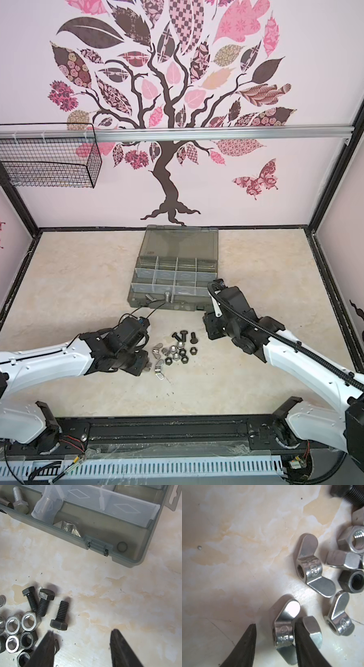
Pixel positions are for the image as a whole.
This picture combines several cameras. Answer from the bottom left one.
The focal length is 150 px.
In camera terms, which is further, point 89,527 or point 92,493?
point 89,527

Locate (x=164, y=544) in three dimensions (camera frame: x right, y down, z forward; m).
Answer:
(0.104, -0.043, 0.210)

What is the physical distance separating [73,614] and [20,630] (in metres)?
0.08

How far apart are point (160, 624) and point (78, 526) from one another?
0.566 ft

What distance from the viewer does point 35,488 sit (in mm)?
239

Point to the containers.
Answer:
(127, 553)

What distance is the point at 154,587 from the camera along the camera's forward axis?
0.20 m

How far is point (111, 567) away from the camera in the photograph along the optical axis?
8.49 inches

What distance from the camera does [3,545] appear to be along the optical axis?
0.25 meters

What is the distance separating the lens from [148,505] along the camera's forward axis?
0.528ft

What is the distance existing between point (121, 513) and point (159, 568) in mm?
89

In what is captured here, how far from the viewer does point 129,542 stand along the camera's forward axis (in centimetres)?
21.4

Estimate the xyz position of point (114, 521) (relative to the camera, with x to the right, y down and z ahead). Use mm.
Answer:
(36, -81, 221)

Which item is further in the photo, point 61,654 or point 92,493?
point 61,654

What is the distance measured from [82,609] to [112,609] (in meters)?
0.04

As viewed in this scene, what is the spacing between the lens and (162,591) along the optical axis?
0.665 ft

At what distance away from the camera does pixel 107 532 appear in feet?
0.72

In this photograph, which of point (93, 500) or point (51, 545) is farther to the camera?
point (51, 545)
